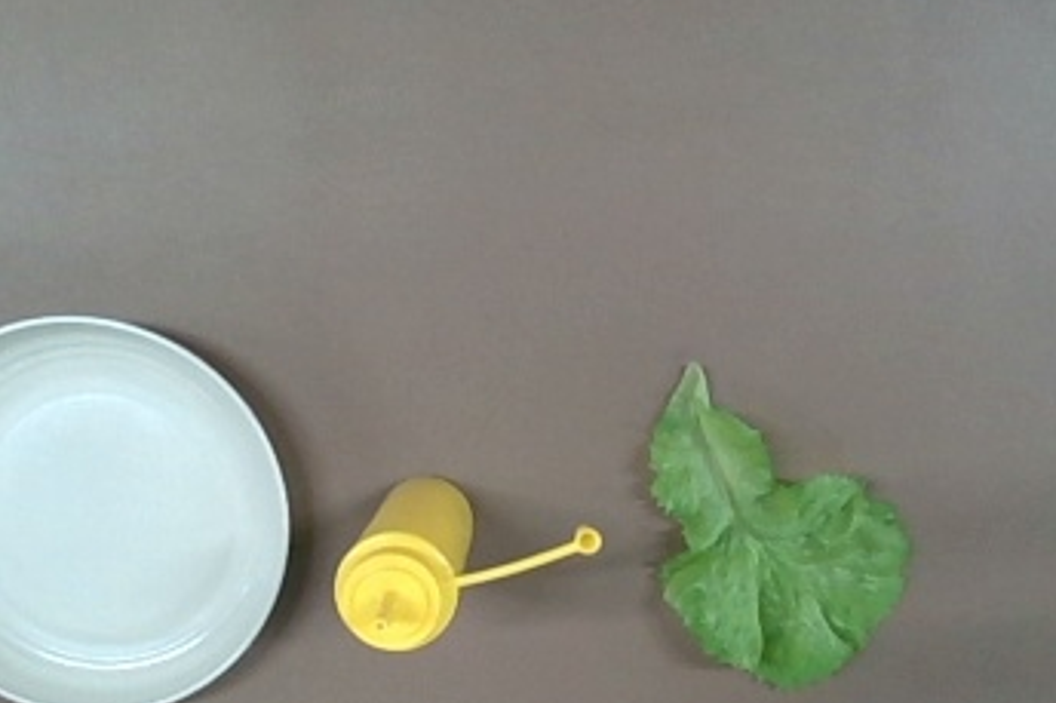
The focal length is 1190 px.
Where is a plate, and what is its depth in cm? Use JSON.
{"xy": [81, 501], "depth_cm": 58.9}
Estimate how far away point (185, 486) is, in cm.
58.9
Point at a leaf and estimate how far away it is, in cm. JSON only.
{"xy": [784, 578], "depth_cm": 58.9}
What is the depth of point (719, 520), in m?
0.584
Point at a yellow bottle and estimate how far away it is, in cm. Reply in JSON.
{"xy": [400, 578], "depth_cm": 45.0}
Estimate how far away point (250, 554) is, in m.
0.589
